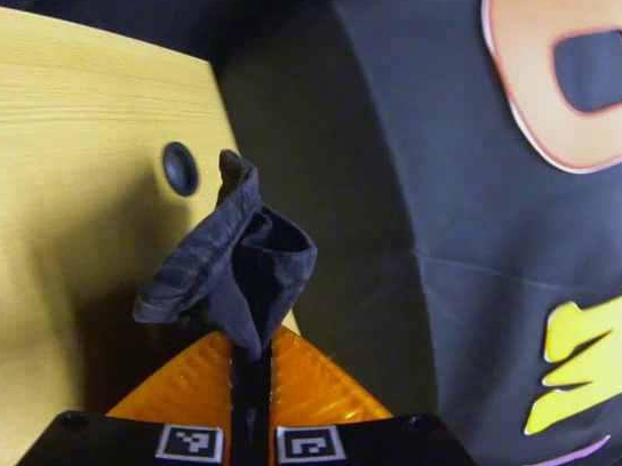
Give me the depth of the spot at pixel [427, 383]. I need it in millimeters. Roughly is fine.
458 millimeters.
Estimate the camera's range to the spot at pixel [130, 425]. I need it in millimeters. Roughly is fine.
67 millimeters.
How far would I have to move to get from the spot at pixel [188, 260] to the spot at pixel [475, 424] in a straight line? I need it in millimeters. Roughly is fine.
582 millimeters.
Depth comparison between the spot at pixel [475, 424] and the spot at pixel [188, 260]: which is farther?
The spot at pixel [475, 424].
Can you estimate how far the spot at pixel [130, 425] is from the spot at pixel [348, 176]? I need it in millimeters. Roughly is fine.
350 millimeters.
